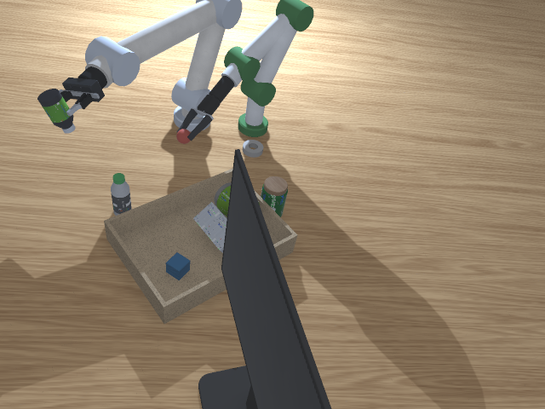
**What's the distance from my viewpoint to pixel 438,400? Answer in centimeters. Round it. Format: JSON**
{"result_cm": 109}

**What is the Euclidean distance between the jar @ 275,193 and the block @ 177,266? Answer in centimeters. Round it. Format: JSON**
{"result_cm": 33}

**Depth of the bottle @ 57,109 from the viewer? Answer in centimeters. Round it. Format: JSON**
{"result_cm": 113}

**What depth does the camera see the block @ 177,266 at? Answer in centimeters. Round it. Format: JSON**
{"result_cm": 118}

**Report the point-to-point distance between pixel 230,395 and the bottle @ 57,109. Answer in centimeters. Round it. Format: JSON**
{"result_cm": 77}

